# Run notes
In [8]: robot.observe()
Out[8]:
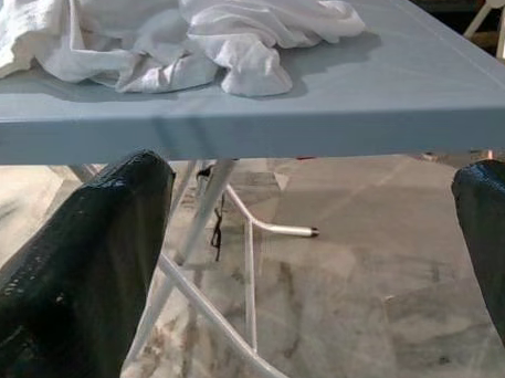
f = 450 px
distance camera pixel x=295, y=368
About 38 inches
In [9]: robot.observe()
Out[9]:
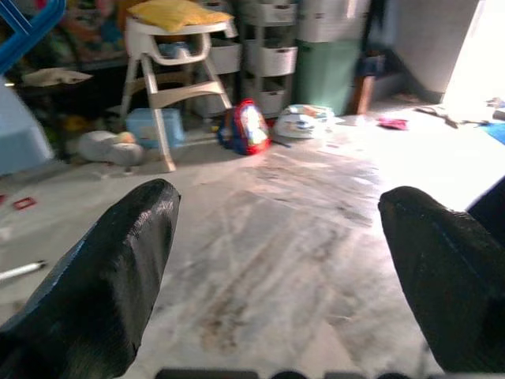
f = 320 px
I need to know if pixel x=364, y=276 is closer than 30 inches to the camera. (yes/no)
No
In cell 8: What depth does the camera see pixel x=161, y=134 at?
About 14 inches
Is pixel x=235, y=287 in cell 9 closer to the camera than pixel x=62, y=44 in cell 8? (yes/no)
No
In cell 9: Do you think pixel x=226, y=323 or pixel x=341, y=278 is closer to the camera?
Pixel x=226, y=323
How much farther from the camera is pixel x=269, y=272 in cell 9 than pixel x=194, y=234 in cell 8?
14 inches
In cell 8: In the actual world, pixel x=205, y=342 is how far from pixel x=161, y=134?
About 31 inches
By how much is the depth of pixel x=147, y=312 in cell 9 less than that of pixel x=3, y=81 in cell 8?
13 inches
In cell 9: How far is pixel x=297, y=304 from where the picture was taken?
About 39 inches
